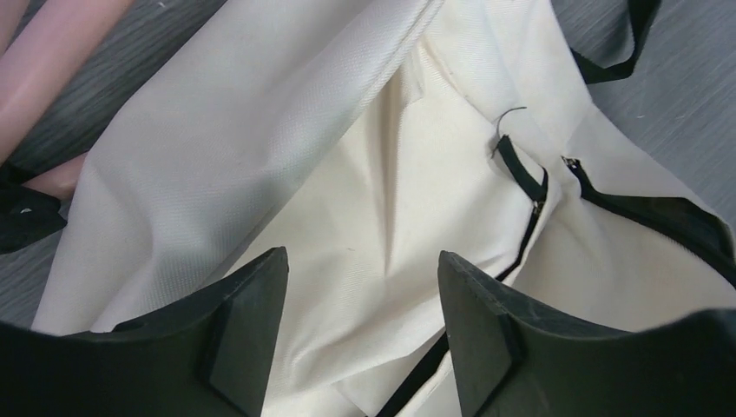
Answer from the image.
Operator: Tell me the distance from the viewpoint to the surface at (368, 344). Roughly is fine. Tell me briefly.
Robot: Seen from the camera, the surface at (368, 344) lies at a depth of 199 mm.
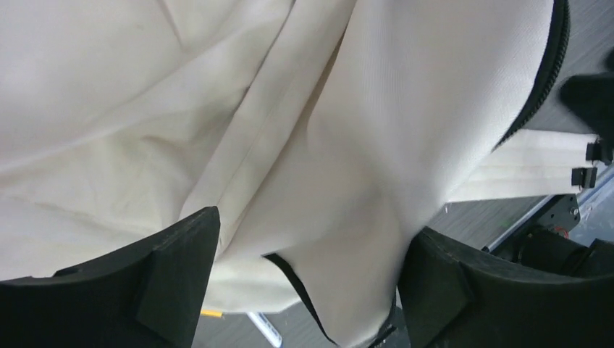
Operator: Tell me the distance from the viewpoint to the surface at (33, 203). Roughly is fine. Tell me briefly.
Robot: Seen from the camera, the surface at (33, 203) lies at a depth of 193 mm.
